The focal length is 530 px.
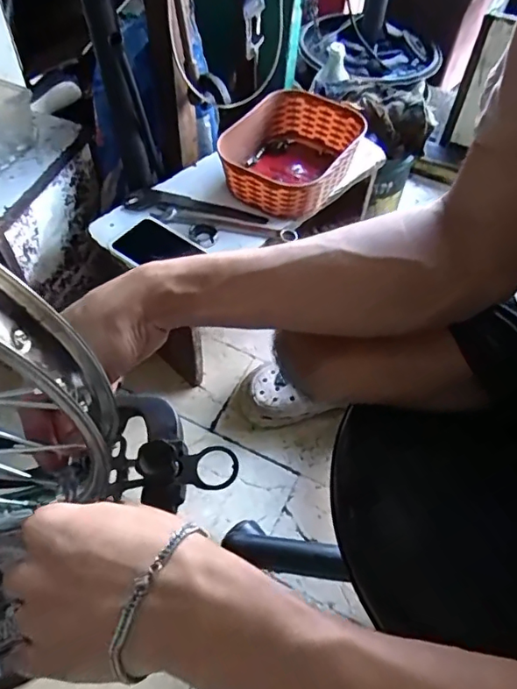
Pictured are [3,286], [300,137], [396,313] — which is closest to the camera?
[3,286]

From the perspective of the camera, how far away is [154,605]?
224 millimetres

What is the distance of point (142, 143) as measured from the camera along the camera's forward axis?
774 mm

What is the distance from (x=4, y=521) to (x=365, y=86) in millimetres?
876

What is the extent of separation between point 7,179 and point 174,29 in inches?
11.09

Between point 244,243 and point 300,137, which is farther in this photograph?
point 300,137

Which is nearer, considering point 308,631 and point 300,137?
point 308,631

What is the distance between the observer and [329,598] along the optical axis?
0.698m

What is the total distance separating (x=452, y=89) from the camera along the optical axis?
4.540ft

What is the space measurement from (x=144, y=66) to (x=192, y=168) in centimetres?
14.9

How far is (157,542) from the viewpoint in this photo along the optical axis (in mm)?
241

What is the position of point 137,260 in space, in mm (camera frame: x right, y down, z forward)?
(-156, -107, 686)

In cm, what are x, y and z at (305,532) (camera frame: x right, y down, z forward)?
(6.6, 26.3, 74.7)

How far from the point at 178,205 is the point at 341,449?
0.452 m

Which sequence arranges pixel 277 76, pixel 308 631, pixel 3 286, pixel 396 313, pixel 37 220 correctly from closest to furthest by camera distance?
pixel 308 631, pixel 3 286, pixel 396 313, pixel 37 220, pixel 277 76

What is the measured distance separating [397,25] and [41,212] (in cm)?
100.0

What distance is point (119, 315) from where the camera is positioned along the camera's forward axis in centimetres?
34.4

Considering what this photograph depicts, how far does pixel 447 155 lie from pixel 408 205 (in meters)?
0.145

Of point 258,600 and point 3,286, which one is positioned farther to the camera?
point 3,286

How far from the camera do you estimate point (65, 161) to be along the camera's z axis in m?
0.732

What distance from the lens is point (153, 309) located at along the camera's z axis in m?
0.352

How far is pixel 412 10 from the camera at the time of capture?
49.31 inches

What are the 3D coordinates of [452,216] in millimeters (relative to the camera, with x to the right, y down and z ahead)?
(123, -81, 339)
